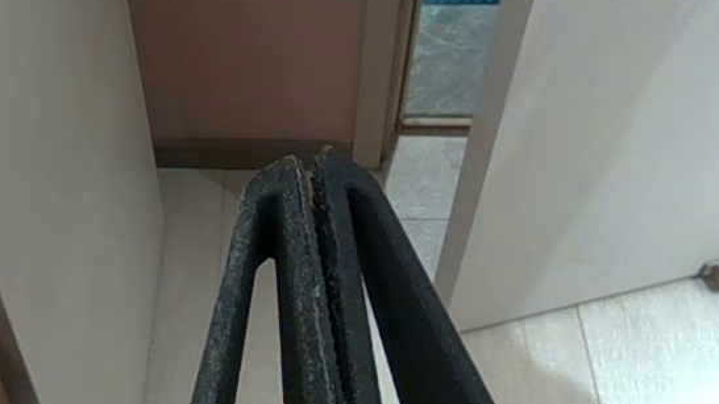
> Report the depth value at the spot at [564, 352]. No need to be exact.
About 92 cm
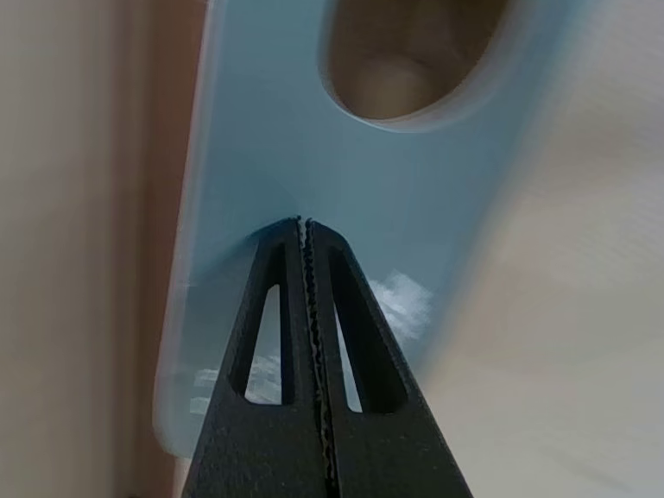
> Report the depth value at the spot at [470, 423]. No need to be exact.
About 23 cm
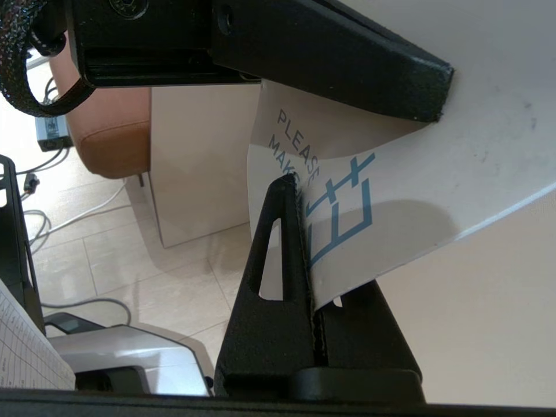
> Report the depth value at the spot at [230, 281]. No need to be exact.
About 101 cm
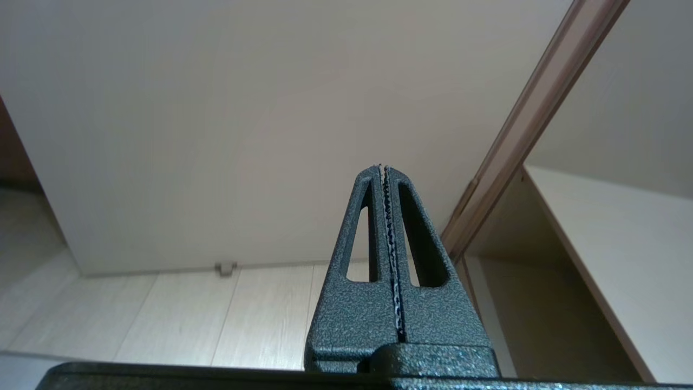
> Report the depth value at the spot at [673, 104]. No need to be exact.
About 67 cm
